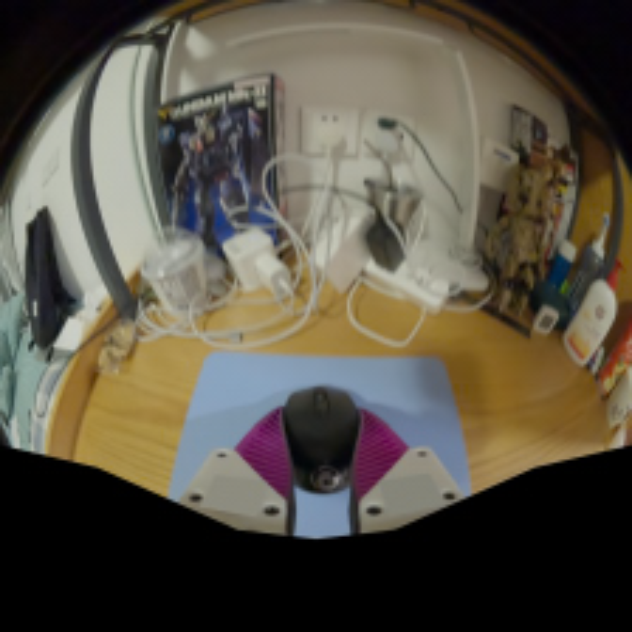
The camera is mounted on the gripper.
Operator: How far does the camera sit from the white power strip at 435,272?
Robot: 0.341 m
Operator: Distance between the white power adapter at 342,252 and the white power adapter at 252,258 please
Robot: 0.119 m
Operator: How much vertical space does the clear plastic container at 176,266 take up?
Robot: 0.095 m
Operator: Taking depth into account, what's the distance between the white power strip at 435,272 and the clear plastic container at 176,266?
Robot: 0.359 m
